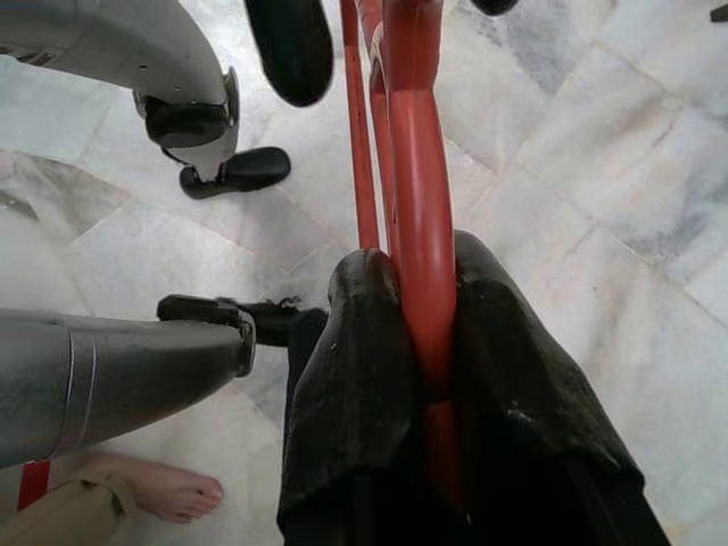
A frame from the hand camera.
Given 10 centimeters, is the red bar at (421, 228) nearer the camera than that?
Yes
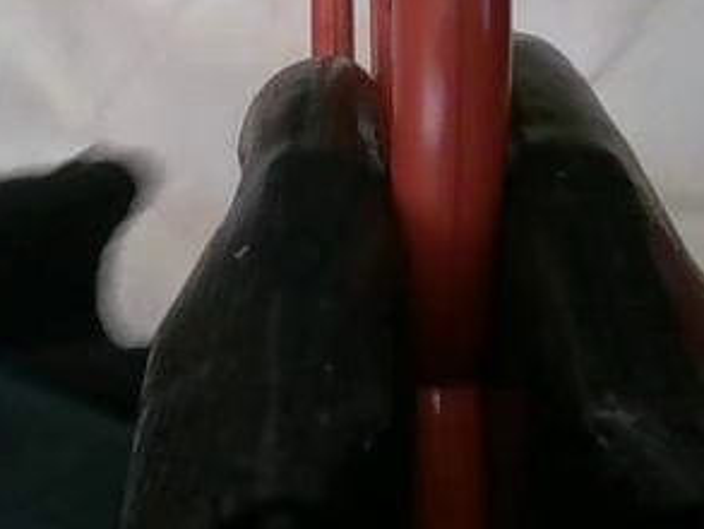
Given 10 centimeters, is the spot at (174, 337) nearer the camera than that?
Yes
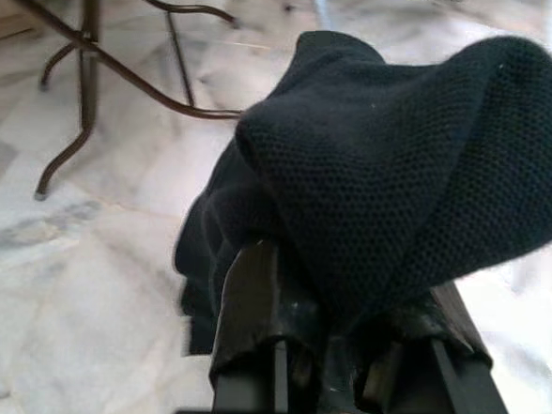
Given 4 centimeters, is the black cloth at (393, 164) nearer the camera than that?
No
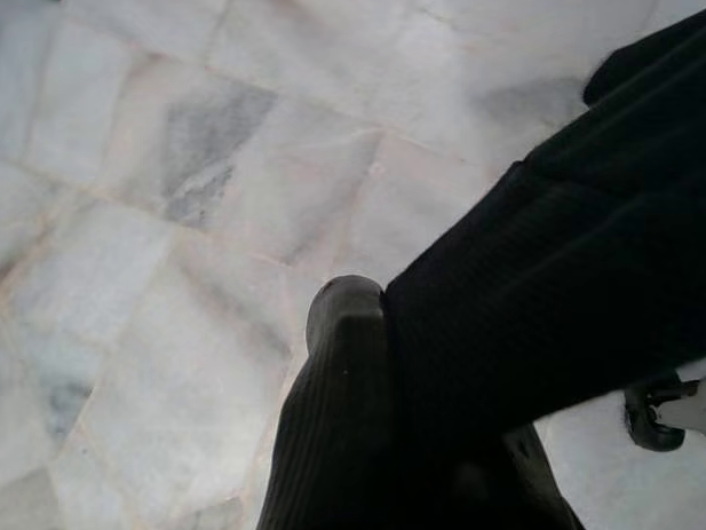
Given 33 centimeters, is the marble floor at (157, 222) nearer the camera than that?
No
